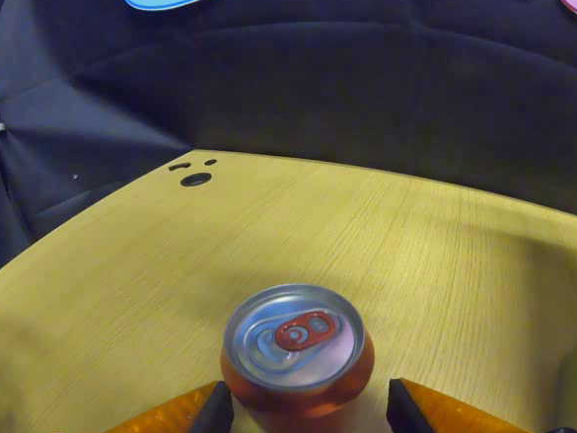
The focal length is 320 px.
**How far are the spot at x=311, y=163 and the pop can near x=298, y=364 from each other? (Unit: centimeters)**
48.6

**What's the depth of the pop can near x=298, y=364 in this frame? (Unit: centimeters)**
9.7

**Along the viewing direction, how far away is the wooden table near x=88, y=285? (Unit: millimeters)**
321

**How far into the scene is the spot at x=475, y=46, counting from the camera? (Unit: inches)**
10.3

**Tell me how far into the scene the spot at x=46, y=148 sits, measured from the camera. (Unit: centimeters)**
62.3

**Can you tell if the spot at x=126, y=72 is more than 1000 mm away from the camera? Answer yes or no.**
No.

